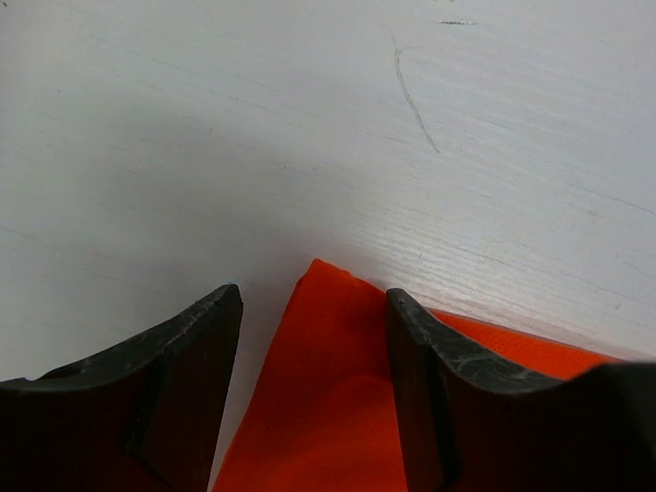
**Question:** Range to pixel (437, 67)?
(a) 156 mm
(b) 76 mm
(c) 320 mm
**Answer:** a

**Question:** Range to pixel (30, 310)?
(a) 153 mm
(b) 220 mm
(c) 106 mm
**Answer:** a

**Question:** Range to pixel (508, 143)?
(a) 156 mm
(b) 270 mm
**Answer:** a

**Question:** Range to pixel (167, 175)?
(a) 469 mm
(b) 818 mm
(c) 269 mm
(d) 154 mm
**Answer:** d

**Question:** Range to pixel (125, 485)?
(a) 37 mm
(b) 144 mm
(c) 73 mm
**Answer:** c

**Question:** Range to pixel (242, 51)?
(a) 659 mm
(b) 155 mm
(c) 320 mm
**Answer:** b

